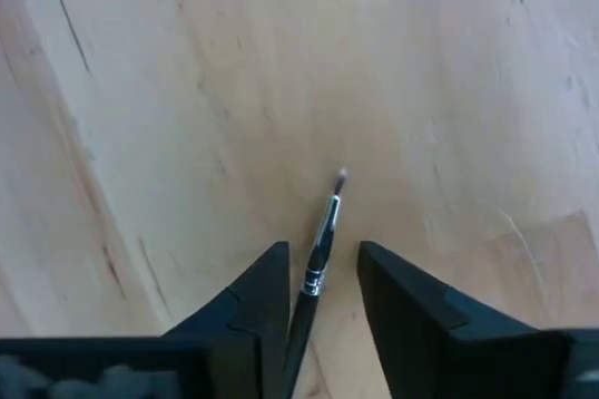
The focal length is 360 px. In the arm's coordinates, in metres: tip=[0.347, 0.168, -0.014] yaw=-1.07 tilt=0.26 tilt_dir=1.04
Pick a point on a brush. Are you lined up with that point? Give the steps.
Brush: at (322, 241)
Going straight down, the gripper lands at: (331, 258)
Offset right in the picture ≈ -0.003 m
Offset up in the picture ≈ 0.006 m
Picture right, in the arm's axes = (cos(yaw), sin(yaw)) = (cos(-1.07), sin(-1.07)) = (0.480, -0.877)
Picture up, in the arm's axes = (-sin(yaw), cos(yaw)) = (0.877, 0.480)
Move = offset right × picture right + offset up × picture up = -0.003 × (0.480, -0.877) + 0.006 × (0.877, 0.480) = (0.004, 0.006) m
Goal = tip + move = (0.347, 0.168) + (0.004, 0.006) = (0.351, 0.174) m
Length of the move = √(0.004² + 0.006²) = 0.007 m
Lined up (within 0.02 m)? 0.007 < 0.02, so yes
